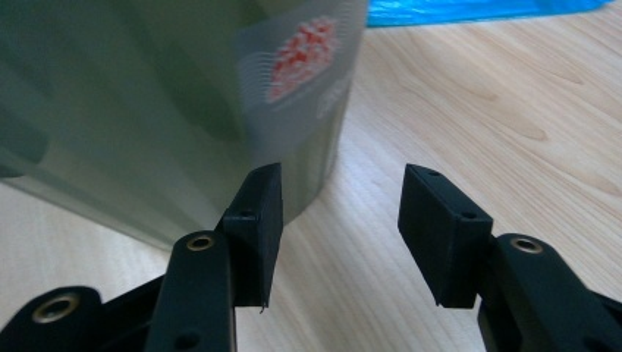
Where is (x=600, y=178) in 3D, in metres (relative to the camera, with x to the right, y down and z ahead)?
(0.176, 0.002, 0.192)

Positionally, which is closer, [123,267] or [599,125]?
[123,267]

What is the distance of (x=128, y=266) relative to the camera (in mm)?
178

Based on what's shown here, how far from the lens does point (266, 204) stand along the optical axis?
81 millimetres

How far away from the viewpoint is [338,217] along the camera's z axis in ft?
0.61

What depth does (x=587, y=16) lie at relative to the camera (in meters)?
0.27

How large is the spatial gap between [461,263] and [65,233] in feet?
0.71

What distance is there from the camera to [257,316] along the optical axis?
16.2cm

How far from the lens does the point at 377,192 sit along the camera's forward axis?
0.19 metres

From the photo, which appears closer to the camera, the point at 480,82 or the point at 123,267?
the point at 123,267

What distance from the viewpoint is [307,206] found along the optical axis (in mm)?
191

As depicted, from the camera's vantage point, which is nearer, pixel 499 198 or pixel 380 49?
pixel 499 198

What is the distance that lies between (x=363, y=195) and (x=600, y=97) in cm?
18.8

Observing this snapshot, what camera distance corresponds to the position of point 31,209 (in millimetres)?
199

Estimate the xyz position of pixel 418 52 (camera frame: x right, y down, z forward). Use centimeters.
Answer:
(8.7, -9.9, 25.5)

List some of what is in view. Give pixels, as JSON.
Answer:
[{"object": "pot", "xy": [147, 94]}]

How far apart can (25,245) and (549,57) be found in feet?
1.25

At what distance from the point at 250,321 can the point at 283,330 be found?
0.02 m
